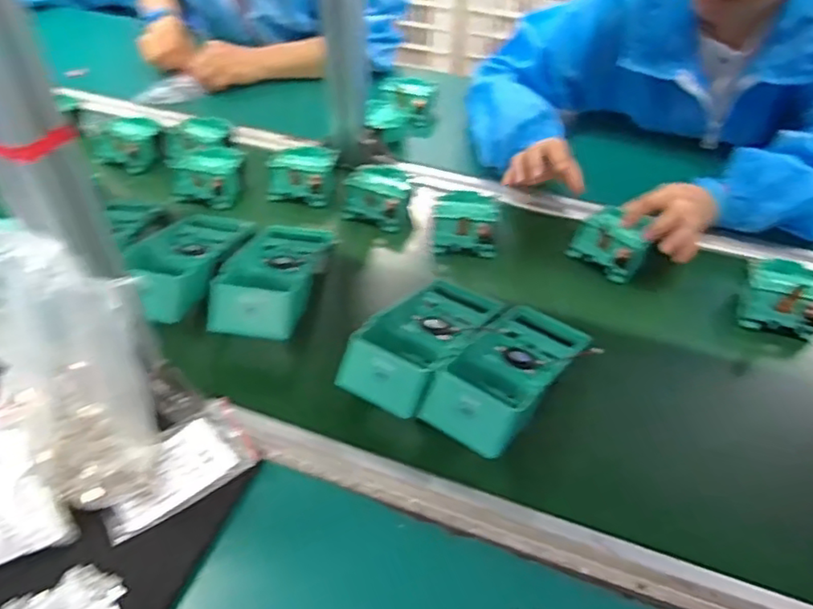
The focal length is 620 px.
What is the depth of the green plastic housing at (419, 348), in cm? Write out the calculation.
Edge pixels: (458, 287), (363, 400)
Actual size ≈ 14.4 cm
Apparent size = √((458 - 363)² + (400 - 287)²) = 148 px
Depth = focal length · actual size / apparent size = 620 · 14.4 / 148 = 60.3 cm
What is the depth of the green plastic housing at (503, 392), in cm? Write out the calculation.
Edge pixels: (546, 314), (449, 437)
Actual size ≈ 14.5 cm
Apparent size = √((546 - 449)² + (437 - 314)²) = 157 px
Depth = focal length · actual size / apparent size = 620 · 14.5 / 157 = 57.3 cm
